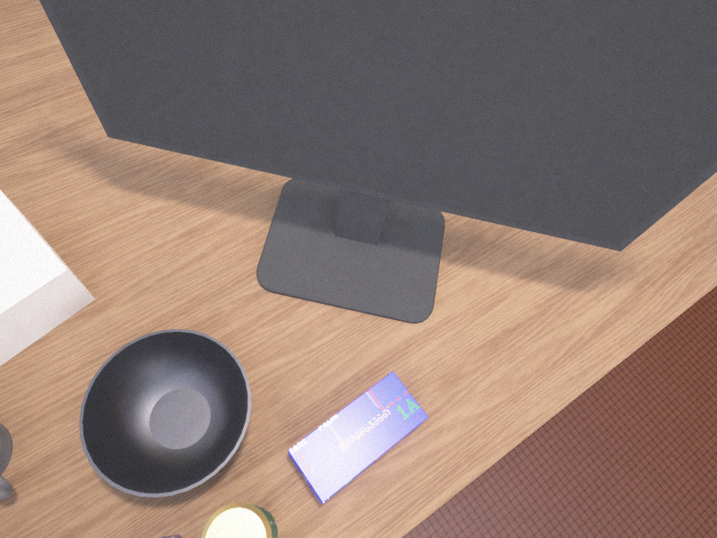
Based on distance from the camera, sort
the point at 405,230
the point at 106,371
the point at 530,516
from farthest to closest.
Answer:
the point at 530,516
the point at 405,230
the point at 106,371

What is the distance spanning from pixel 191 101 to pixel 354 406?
1.107 feet

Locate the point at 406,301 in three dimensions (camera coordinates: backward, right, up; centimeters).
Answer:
(-62.1, 5.8, -4.0)

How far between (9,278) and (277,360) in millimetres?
281

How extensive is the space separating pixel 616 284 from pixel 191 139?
551mm

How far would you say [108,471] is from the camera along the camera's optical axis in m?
0.473

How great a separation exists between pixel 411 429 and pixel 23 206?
1.764 ft

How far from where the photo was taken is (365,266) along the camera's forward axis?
0.635m

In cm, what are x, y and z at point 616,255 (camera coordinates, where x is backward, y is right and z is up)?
(-69.3, 34.8, 1.8)

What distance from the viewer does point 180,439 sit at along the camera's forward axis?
53.2 centimetres

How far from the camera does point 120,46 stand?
1.382ft

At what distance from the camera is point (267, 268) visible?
2.036 feet

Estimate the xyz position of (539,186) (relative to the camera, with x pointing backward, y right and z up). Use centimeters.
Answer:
(-47.6, 16.7, 7.6)

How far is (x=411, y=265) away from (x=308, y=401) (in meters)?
0.208

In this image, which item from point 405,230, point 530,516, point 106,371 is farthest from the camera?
point 530,516

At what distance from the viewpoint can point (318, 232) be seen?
0.650m

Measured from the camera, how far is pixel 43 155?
669 millimetres

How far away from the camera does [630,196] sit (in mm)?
463

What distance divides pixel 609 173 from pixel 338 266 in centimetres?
31.6

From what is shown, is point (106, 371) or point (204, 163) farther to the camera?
point (204, 163)

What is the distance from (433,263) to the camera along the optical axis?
0.648 m

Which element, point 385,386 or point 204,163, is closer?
point 385,386

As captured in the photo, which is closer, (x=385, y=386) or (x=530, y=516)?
(x=385, y=386)
